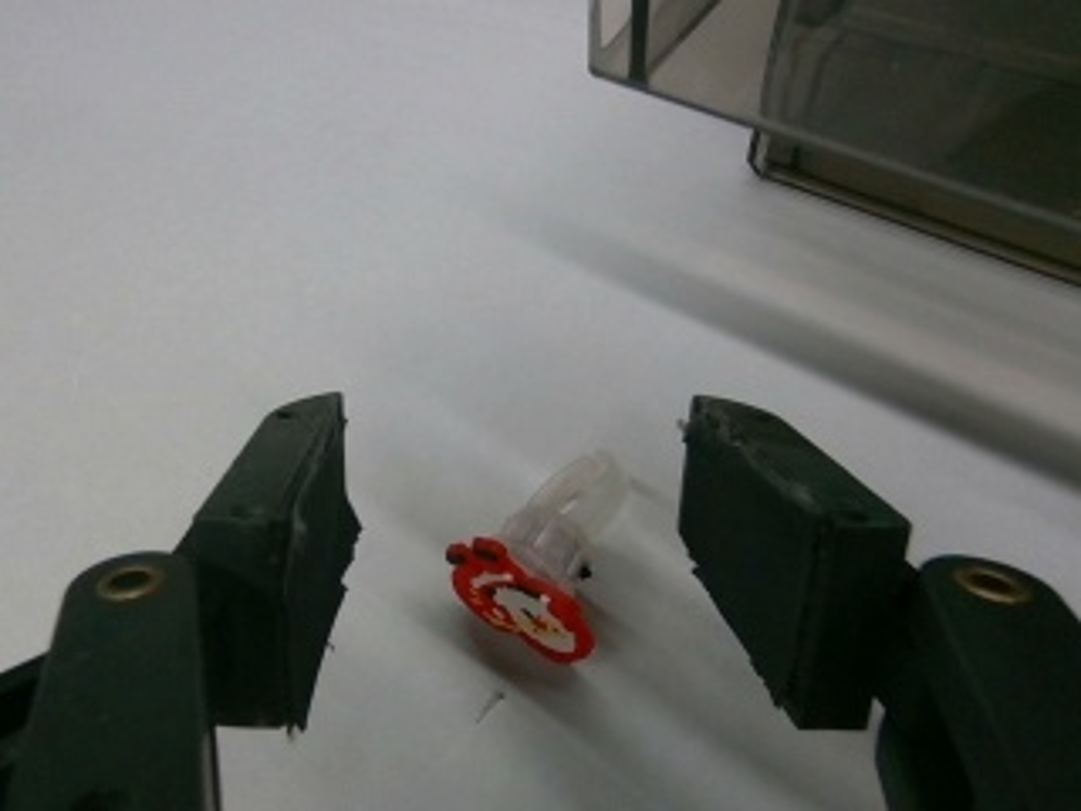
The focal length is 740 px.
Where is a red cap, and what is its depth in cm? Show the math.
Pixel: (511, 599)
Endpoints: (448, 547), (588, 654)
Span in the image = √((588 − 448)² + (654 − 547)²) = 176 px
Physical span ≈ 2.7 cm
Depth = focal length × physical span / span in the image = 740 × 2.7 / 176 = 11.4 cm
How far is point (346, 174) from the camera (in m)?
0.198
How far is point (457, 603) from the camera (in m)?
0.128
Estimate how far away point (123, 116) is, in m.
0.229
